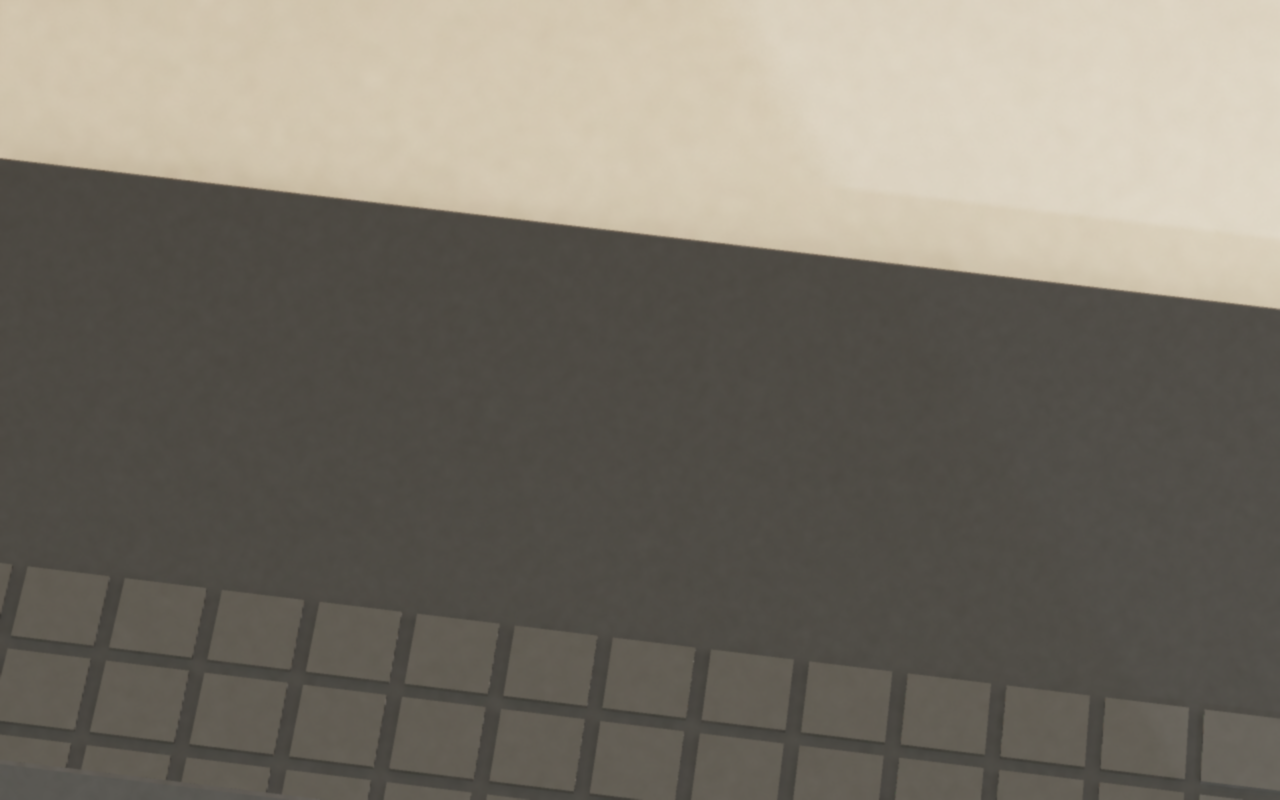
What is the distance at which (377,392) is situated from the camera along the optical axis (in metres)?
0.881

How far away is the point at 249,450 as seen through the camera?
871 millimetres

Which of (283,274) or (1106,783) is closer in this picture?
(1106,783)

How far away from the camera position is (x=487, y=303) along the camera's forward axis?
895 mm

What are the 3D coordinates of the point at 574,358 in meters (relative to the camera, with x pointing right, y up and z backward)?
(-0.013, 0.008, -0.887)

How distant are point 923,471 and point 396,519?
105mm

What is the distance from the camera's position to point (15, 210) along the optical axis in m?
0.904

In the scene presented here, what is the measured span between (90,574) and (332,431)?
5.8cm

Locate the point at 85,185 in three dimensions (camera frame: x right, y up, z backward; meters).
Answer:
(-0.114, 0.044, -0.909)

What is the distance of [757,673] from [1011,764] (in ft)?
0.169

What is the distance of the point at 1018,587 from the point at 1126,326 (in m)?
0.069

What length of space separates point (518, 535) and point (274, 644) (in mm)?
54

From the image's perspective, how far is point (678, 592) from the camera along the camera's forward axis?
0.855 metres

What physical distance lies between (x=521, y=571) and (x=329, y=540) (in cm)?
3.8

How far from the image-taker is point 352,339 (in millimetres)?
888

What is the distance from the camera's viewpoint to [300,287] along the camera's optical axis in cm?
89.5

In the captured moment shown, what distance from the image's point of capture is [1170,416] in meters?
0.884

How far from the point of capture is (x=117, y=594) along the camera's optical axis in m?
0.851

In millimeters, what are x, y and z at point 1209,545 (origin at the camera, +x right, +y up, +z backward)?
(112, -29, -866)
